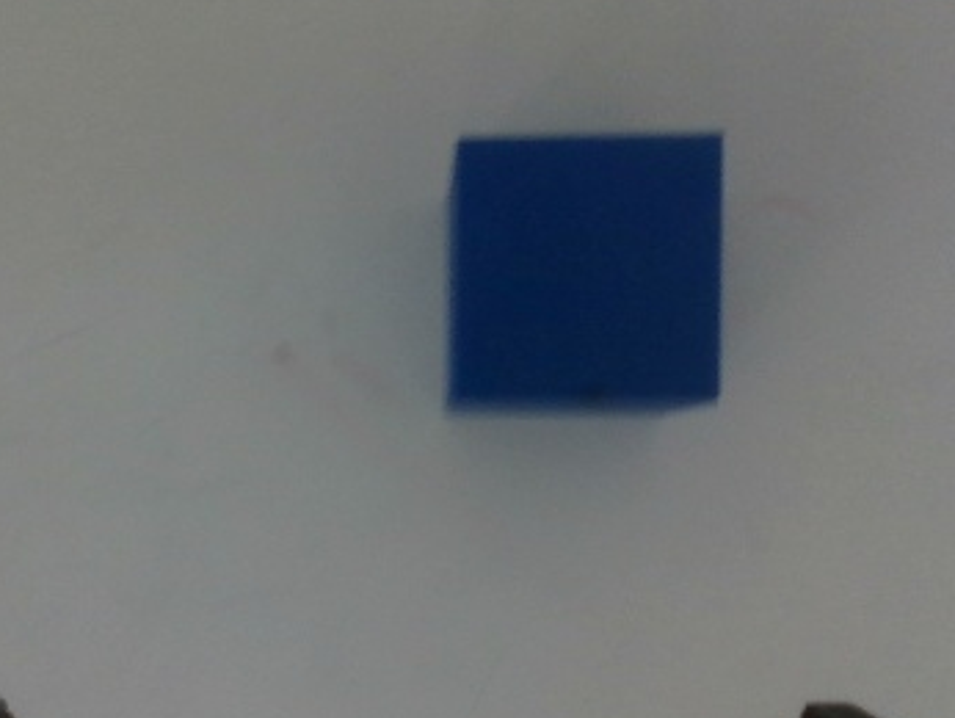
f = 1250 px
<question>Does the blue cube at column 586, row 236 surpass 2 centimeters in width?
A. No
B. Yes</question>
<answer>B</answer>
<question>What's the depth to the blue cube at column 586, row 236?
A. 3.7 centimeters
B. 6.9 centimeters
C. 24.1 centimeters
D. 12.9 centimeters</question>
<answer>C</answer>
